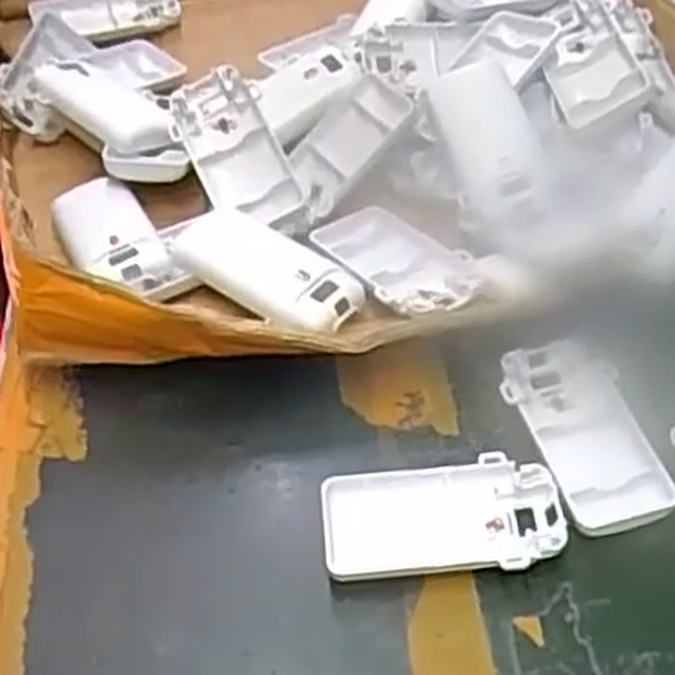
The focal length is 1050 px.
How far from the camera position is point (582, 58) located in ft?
1.820

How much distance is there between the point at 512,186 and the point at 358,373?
0.413 feet

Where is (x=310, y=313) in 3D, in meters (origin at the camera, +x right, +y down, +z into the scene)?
(-0.012, -0.011, 0.472)

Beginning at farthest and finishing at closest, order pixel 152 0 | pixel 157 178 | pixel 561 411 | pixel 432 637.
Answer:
pixel 152 0 > pixel 157 178 > pixel 561 411 > pixel 432 637

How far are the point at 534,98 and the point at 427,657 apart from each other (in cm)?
29.6

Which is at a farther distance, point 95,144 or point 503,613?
point 95,144

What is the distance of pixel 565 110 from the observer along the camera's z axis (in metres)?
0.539

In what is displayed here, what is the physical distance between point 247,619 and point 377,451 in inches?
3.68

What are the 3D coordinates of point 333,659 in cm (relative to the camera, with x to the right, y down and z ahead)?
(-0.2, 11.8, 39.3)

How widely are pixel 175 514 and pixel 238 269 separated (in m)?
0.117

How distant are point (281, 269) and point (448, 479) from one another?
126mm

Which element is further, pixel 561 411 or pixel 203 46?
pixel 203 46

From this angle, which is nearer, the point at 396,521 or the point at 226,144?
the point at 396,521

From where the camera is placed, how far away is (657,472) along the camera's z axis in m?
0.433

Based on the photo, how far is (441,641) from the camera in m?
0.399

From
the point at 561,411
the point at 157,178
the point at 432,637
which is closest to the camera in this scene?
the point at 432,637

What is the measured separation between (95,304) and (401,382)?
13.8cm

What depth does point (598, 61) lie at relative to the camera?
1.793ft

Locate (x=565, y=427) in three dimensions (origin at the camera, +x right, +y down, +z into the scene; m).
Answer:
(0.099, 0.039, 0.456)

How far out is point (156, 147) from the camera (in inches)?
21.41

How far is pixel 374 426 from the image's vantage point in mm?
475

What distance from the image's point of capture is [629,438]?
0.445 m

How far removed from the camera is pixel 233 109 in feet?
1.810
